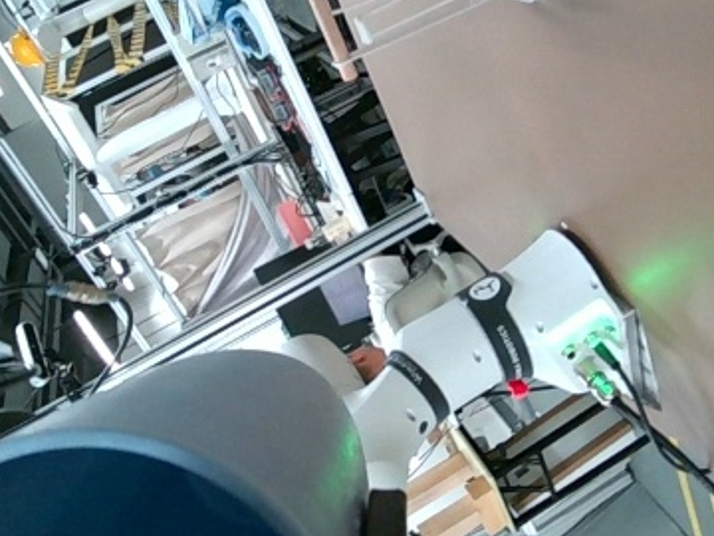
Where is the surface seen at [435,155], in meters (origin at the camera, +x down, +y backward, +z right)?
(-0.195, -1.324, 0.137)

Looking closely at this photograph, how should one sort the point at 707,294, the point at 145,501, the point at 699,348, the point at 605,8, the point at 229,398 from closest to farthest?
1. the point at 229,398
2. the point at 145,501
3. the point at 605,8
4. the point at 707,294
5. the point at 699,348

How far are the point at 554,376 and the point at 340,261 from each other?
87.4 centimetres

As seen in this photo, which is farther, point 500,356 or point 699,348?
point 500,356

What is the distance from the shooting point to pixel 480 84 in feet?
3.031

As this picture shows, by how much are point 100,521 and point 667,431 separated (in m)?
0.882

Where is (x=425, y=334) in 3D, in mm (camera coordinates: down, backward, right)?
(75, -873, 79)

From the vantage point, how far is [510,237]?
113.9cm

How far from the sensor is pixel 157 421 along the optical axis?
0.123m

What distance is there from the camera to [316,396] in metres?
0.165

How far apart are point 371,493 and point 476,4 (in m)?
0.702

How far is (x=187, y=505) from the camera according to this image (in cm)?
20.0

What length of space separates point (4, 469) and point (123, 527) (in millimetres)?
41

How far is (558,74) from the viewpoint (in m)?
0.715

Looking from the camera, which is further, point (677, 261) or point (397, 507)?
point (677, 261)

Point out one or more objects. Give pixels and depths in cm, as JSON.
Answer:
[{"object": "cup", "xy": [131, 535], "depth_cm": 18.8}]

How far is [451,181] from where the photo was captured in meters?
1.308

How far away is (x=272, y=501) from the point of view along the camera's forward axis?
4.59 inches
